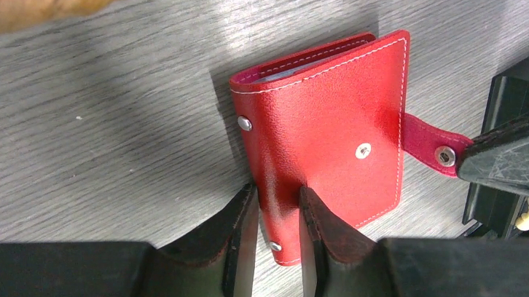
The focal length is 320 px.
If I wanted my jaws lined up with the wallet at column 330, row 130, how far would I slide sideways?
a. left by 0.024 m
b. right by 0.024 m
b.
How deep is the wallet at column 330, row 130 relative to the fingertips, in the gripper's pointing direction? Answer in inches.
0.4 in.
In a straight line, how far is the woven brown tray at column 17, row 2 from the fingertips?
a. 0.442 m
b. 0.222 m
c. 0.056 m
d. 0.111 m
d.
